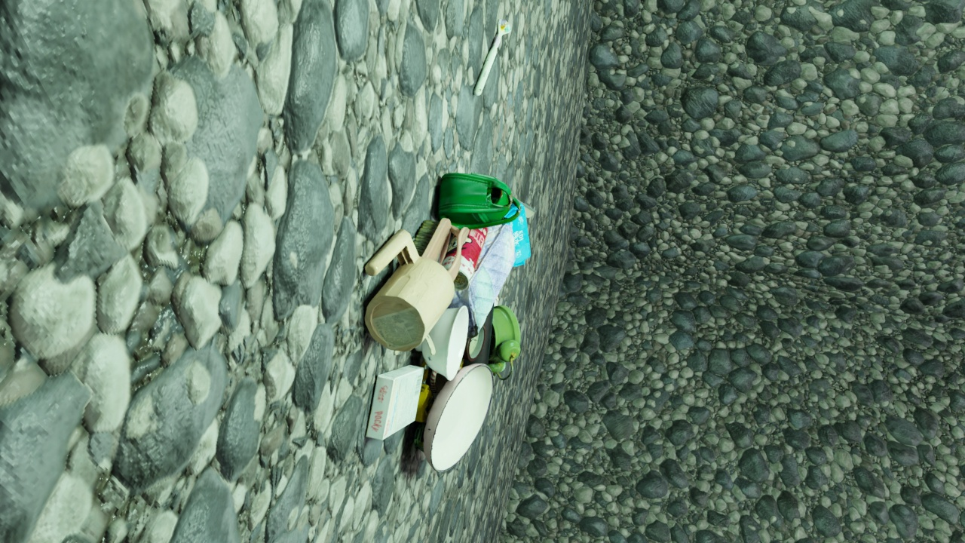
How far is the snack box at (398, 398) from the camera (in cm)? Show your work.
Opposite edges: (402, 367), (388, 437)
Physical size ≈ 10.2 cm
Apparent size = √((402 - 388)² + (437 - 367)²) = 71 px
Focal length ≈ 690 px
Distance = focal length · physical size / apparent size = 690 · 10.2 / 71 = 99.1 cm
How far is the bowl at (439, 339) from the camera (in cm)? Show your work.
Opposite edges: (468, 310), (426, 365)
Physical size ≈ 10.8 cm
Apparent size = √((468 - 426)² + (365 - 310)²) = 69 px
Distance = focal length · physical size / apparent size = 690 · 10.8 / 69 = 108.0 cm
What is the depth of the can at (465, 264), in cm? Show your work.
Opposite edges: (478, 228), (457, 291)
Physical size ≈ 10.7 cm
Apparent size = √((478 - 457)² + (291 - 228)²) = 66 px
Distance = focal length · physical size / apparent size = 690 · 10.7 / 66 = 111.9 cm
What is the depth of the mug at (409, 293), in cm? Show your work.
Opposite edges: (405, 229), (405, 351)
Physical size ≈ 15.1 cm
Apparent size = 351 - 229 = 122 px
Distance = focal length · physical size / apparent size = 690 · 15.1 / 122 = 85.4 cm
